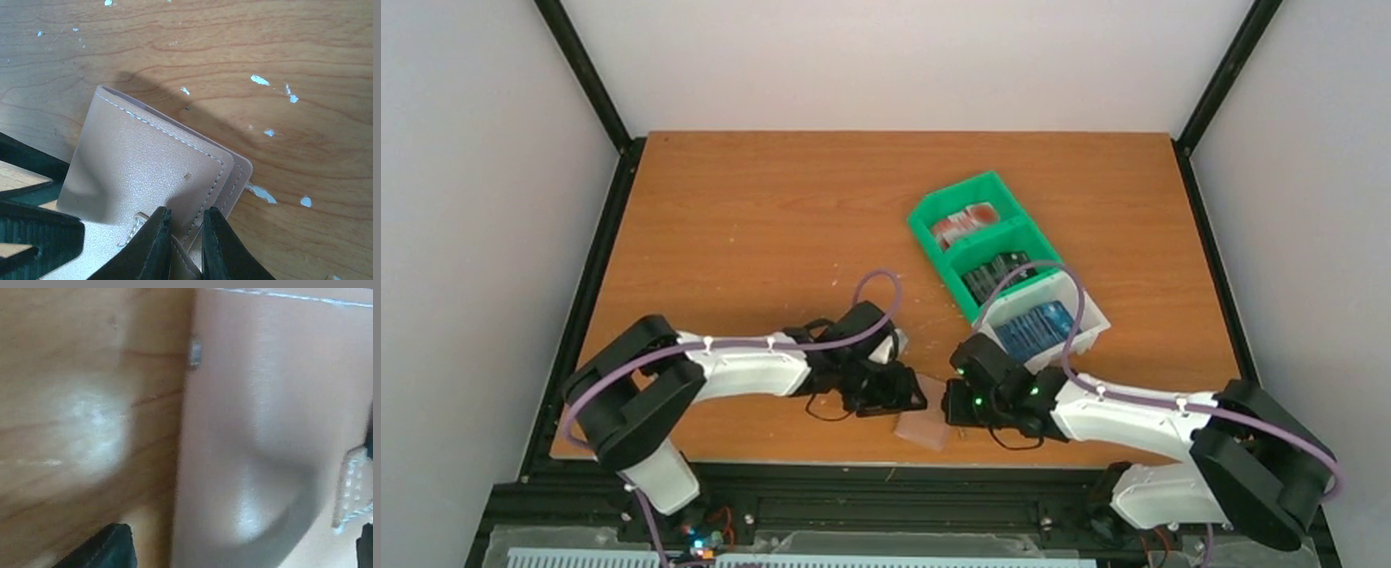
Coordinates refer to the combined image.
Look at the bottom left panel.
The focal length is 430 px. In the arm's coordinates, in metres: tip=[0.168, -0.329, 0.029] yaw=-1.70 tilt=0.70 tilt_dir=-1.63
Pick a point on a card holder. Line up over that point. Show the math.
Card holder: at (286, 447)
Going straight down, the gripper lands at: (242, 548)
Gap right in the image ≈ 0.015 m
Gap up in the image ≈ 0.020 m
Image right, in the arm's axes = (cos(yaw), sin(yaw)) = (cos(-1.70), sin(-1.70)) = (-0.129, -0.992)
Image up, in the arm's axes = (-sin(yaw), cos(yaw)) = (0.992, -0.129)
Move = gap right × image right + gap up × image up = 0.015 × (-0.129, -0.992) + 0.020 × (0.992, -0.129) = (0.018, -0.017) m
New position = tip + move = (0.168, -0.329) + (0.018, -0.017) = (0.186, -0.346) m
Length of the move = √(0.018² + (-0.017)²) = 0.025 m
Lined up before the move (within 0.02 m)? 0.025 ≥ 0.02, so no
